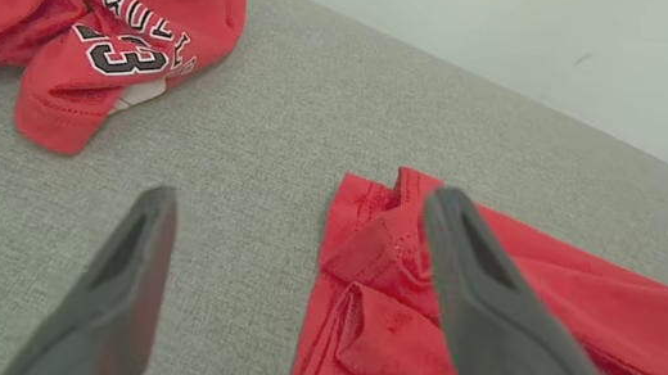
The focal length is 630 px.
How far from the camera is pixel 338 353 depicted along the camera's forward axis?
20.5 cm

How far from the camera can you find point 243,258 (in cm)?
23.6

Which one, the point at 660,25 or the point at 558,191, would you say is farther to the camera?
the point at 660,25

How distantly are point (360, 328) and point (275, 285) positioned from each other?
0.131ft

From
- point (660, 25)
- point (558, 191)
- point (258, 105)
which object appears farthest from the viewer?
point (660, 25)

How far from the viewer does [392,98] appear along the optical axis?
0.371m

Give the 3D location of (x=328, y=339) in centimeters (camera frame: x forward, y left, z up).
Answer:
(21.4, 0.3, -5.0)

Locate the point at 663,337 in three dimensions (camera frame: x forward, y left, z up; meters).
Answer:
(0.273, -0.136, -0.062)

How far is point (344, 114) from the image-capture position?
33.3 centimetres

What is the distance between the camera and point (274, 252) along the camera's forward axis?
0.797 feet

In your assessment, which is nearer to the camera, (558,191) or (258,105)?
(258,105)

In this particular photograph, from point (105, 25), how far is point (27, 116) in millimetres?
59

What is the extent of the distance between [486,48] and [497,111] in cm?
25.1

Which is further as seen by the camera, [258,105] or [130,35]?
[258,105]

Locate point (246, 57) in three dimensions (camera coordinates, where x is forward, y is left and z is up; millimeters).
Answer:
(338, 49, 72)

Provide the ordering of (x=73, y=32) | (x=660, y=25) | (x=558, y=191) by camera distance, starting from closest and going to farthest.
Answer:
(x=73, y=32) → (x=558, y=191) → (x=660, y=25)

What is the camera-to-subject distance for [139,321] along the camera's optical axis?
0.082 m

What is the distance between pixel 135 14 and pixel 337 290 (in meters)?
0.143

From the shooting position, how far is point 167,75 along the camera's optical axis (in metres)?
0.267

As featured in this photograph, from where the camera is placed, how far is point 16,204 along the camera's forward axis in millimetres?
216

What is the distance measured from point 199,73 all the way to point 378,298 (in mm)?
155

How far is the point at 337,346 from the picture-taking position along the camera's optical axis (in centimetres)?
21.0

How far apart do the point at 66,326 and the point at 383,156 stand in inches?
9.80
